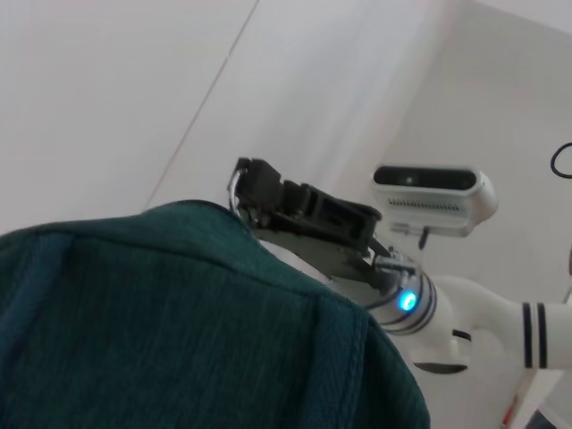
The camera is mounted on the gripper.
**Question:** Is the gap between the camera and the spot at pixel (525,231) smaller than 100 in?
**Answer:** Yes

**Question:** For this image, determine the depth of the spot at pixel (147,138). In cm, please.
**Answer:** Roughly 62.1 cm

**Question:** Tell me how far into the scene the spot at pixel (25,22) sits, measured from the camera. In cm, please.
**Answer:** Roughly 42.7 cm

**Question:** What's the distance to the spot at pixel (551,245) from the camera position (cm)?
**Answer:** Roughly 161.3 cm

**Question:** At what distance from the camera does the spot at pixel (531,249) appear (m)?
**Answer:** Roughly 1.620 m

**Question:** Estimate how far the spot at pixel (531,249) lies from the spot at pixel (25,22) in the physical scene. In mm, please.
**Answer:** Roughly 1537 mm

